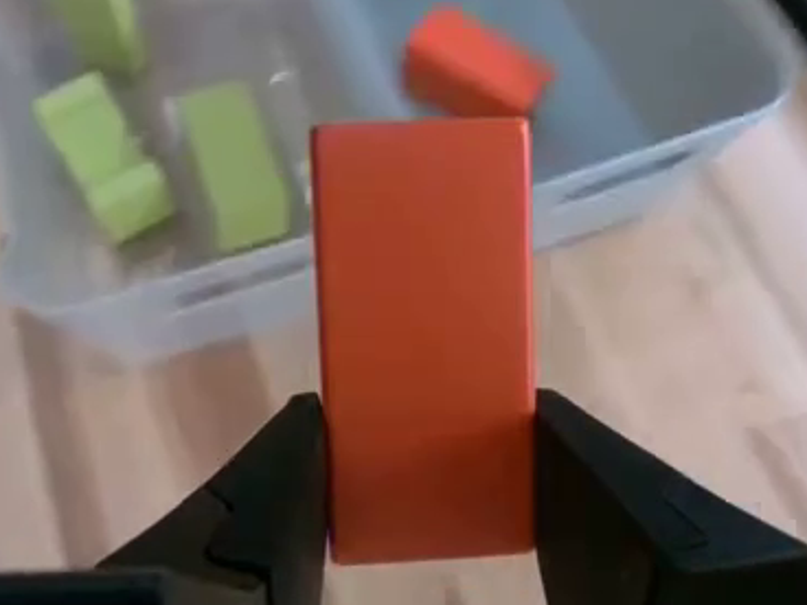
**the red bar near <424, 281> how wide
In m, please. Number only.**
0.028

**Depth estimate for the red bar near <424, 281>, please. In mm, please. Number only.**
95

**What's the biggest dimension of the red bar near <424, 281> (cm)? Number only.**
5.9

